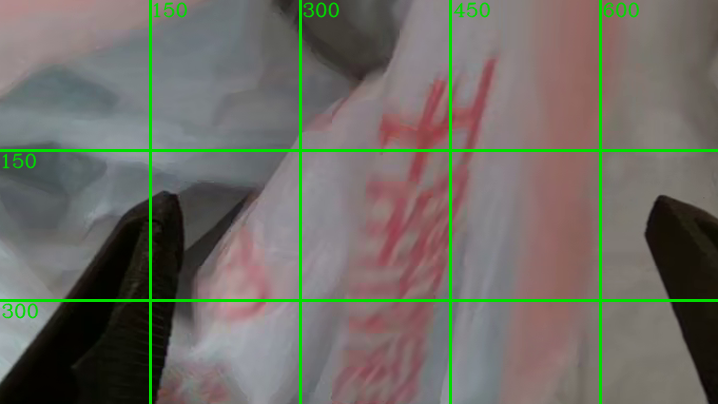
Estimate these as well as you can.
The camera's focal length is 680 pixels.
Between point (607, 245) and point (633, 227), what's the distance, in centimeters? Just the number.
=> 2.1
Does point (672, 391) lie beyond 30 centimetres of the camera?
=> Yep
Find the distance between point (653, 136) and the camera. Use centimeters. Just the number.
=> 43.0
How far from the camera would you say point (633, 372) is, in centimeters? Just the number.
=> 49.1
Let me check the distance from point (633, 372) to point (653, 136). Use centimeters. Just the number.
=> 17.9
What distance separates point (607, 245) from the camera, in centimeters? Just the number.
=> 46.3
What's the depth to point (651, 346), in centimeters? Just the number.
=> 48.0
